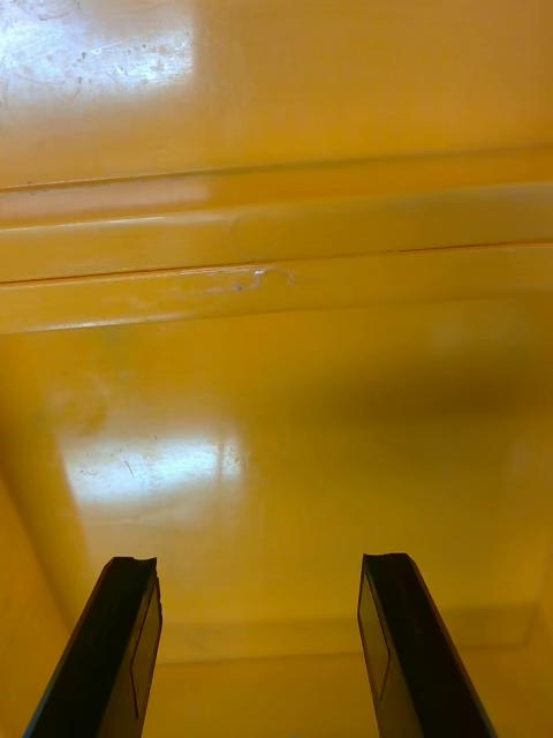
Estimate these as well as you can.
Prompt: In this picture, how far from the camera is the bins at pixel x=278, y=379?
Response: 21.0 centimetres

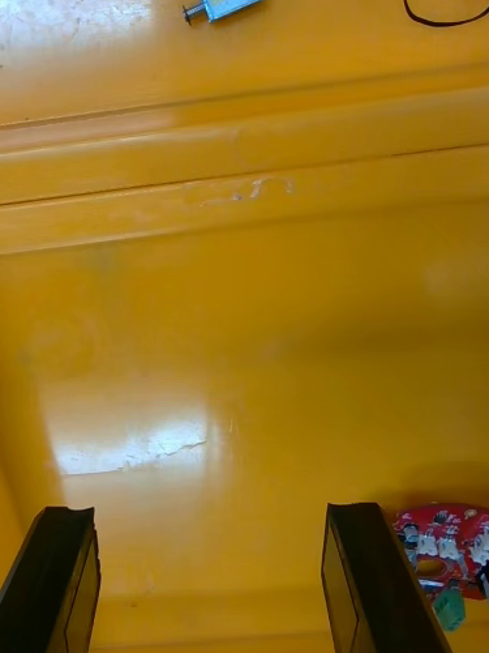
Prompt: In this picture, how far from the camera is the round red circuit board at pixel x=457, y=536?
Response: 27.2 centimetres

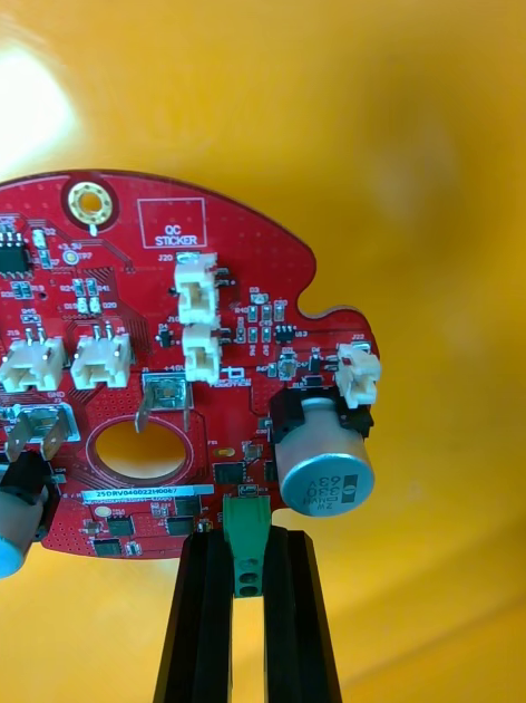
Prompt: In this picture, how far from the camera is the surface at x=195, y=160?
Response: 9.1 centimetres

